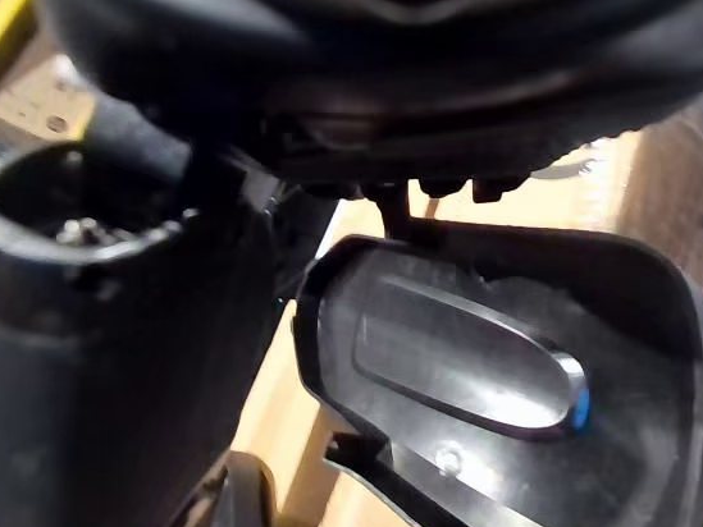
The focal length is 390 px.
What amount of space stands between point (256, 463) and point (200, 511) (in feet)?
0.935

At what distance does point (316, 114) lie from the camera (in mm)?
56

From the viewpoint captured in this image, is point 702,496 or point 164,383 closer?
point 164,383

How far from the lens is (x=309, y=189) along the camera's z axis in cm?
9.7

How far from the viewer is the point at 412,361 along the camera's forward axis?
18.2 centimetres

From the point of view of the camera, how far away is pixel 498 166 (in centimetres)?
7.2

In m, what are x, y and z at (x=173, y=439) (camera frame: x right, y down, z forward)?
(-0.029, 0.029, 0.066)

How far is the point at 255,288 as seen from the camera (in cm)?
7.2

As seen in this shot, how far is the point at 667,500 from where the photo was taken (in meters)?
0.107

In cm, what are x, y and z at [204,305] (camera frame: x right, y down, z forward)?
(-2.3, 0.7, 6.2)

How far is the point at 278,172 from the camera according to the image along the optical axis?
2.70 inches

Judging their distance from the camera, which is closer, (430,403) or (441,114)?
(441,114)

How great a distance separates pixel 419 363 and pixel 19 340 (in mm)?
152

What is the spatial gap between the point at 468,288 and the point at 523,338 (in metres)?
0.035

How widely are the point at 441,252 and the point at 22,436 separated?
165 millimetres

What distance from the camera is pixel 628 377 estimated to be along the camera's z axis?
125 mm

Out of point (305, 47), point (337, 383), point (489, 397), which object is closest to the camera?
point (305, 47)

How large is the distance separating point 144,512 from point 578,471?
129 mm

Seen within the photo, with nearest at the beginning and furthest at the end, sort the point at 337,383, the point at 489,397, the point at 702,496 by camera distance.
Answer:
the point at 702,496 < the point at 489,397 < the point at 337,383

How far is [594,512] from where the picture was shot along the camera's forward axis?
0.390 ft

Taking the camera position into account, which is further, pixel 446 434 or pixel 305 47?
pixel 446 434

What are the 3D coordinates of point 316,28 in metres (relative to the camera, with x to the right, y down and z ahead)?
(-0.004, -0.027, 0.046)
